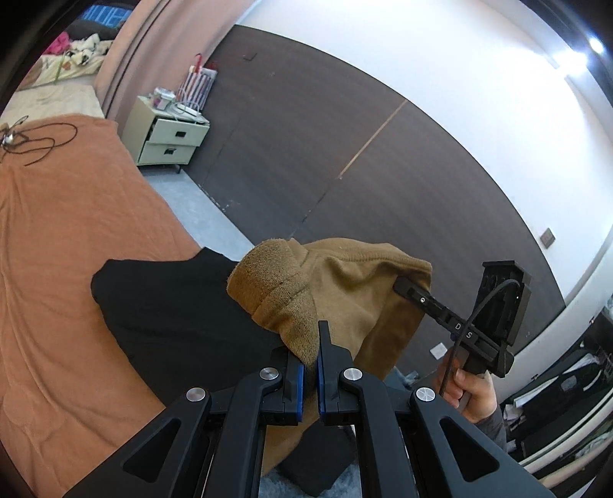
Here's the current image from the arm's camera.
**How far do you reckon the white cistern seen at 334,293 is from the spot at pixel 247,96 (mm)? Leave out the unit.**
Not in view.

**Which of the spot at pixel 197,145 and the black garment seen at 172,306 is at the greater distance from the camera?**
spot at pixel 197,145

